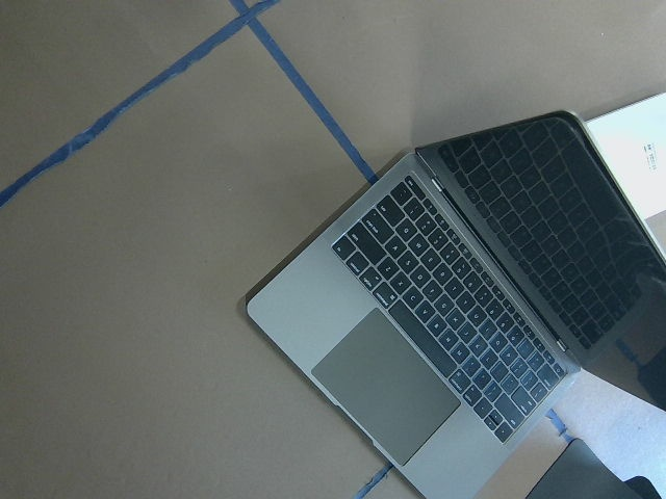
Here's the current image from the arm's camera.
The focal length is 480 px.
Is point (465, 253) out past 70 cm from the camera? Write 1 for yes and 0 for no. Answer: 0
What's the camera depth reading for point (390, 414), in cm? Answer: 46 cm
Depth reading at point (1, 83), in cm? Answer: 36 cm
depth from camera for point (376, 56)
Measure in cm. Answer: 44 cm
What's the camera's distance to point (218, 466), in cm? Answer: 42 cm
